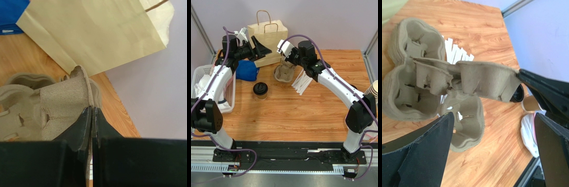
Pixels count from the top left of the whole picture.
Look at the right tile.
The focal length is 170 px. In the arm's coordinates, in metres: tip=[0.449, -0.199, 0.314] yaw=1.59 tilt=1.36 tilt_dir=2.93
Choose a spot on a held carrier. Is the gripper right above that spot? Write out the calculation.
Held carrier: pixel (482, 79)
Where the gripper would land: (383, 141)
Offset right in the image: about 0.043 m
Offset up in the image: about 0.075 m
Image right, in the arm's axes = (cos(yaw), sin(yaw)) = (cos(1.59), sin(1.59)) = (-0.019, 1.000)
Image up, in the arm's axes = (-sin(yaw), cos(yaw)) = (-1.000, -0.019)
Move = offset right * image right + offset up * image up = 0.043 * (-0.019, 1.000) + 0.075 * (-1.000, -0.019) = (-0.076, 0.042) m
Goal = tip + move = (0.449, -0.199) + (-0.076, 0.042) = (0.373, -0.157) m
Distance to move = sqrt((-0.076)^2 + 0.042^2) = 0.087 m
Lined up (within 0.02 m)? 0.087 >= 0.02, so no
